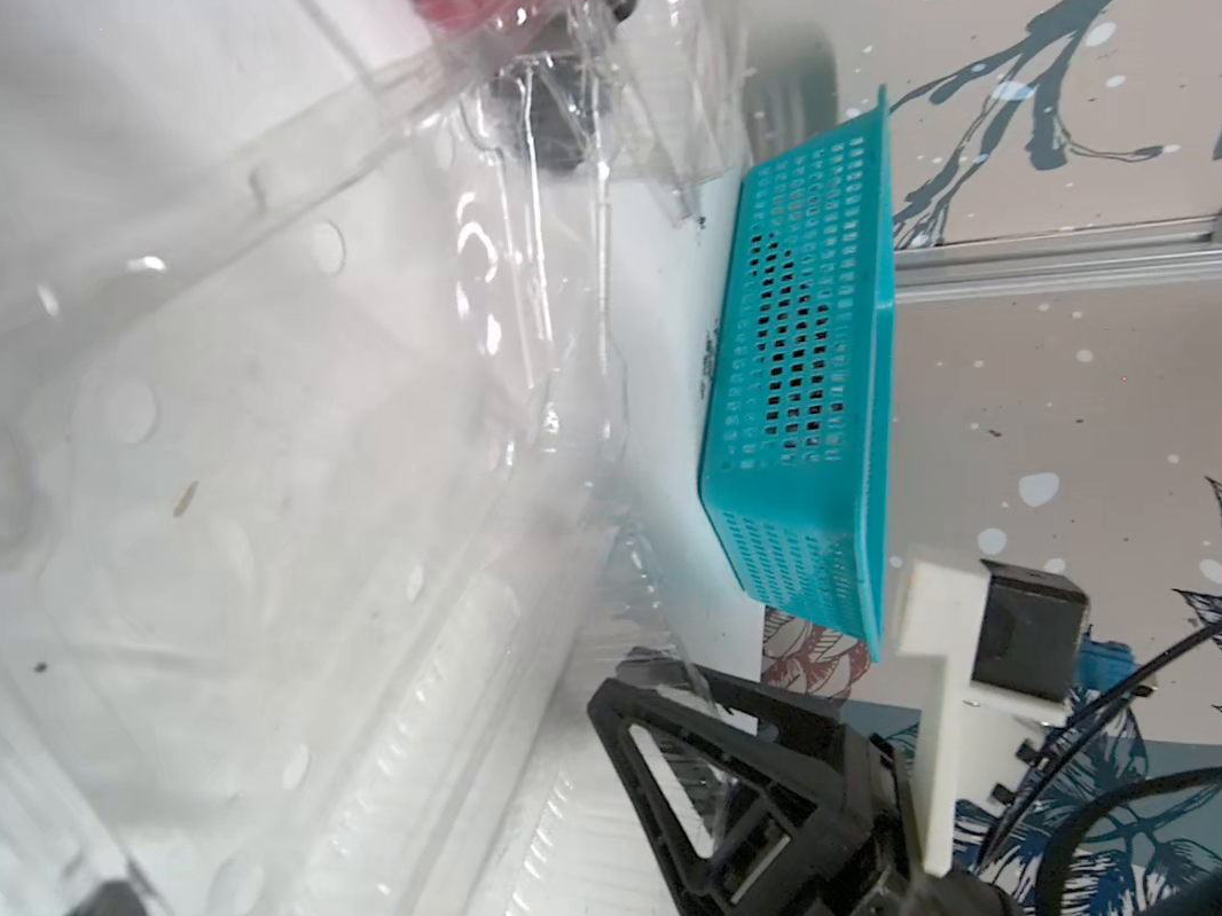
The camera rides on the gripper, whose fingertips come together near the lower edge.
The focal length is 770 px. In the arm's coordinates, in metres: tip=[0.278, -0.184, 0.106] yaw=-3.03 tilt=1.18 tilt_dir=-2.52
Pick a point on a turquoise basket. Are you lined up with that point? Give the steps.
Turquoise basket: pixel (792, 475)
Where the gripper would land if lowered straight down: (45, 783)
Error right in the picture: about 0.416 m
Error up in the picture: about 0.048 m
Picture right, in the arm's axes = (cos(yaw), sin(yaw)) = (cos(-3.03), sin(-3.03)) = (-0.994, -0.111)
Picture up, in the arm's axes = (-sin(yaw), cos(yaw)) = (0.111, -0.994)
Move = error right * picture right + error up * picture up = 0.416 * (-0.994, -0.111) + 0.048 * (0.111, -0.994) = (-0.408, -0.094) m
New position = tip + move = (0.278, -0.184) + (-0.408, -0.094) = (-0.130, -0.278) m
Distance to move = sqrt((-0.408)^2 + (-0.094)^2) = 0.419 m
Lined up (within 0.02 m)? 0.419 >= 0.02, so no
